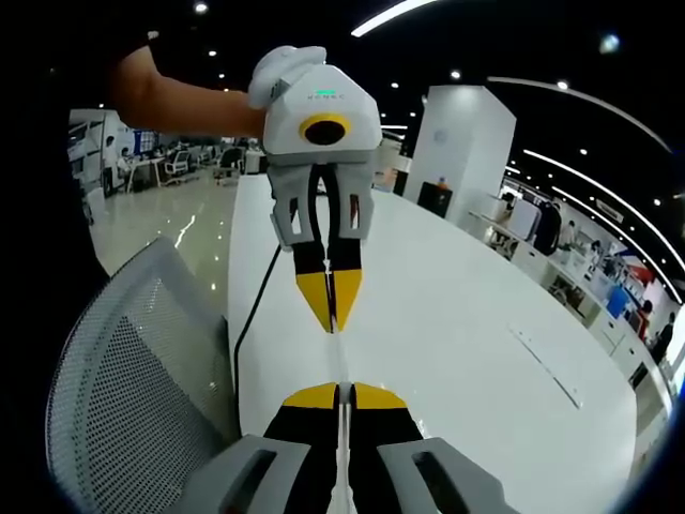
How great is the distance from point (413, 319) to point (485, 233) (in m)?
2.46

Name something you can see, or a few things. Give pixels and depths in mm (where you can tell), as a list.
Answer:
- bag [339,360]
- black cable [253,312]
- white mesh chair [128,396]
- tabletop [471,321]: 442 mm

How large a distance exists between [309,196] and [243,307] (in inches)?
9.94

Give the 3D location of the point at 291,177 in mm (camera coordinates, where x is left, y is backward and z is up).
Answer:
(40, -159, 72)

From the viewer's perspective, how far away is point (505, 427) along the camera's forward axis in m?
0.21

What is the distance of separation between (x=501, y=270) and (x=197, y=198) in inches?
168.98

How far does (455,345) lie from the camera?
0.37 metres

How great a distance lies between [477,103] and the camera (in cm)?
173.7

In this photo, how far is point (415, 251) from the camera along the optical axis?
0.72 m

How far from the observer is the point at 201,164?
14.065ft

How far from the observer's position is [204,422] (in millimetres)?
171

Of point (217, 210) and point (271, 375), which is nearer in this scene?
point (271, 375)

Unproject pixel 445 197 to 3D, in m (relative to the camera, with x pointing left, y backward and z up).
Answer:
(-1.168, -2.301, 0.853)

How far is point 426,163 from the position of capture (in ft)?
8.50

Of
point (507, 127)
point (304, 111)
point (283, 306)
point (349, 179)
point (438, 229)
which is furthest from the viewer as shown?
point (507, 127)

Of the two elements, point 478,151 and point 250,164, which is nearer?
point 478,151

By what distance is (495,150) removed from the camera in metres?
2.06

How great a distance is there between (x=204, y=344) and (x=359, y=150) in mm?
299
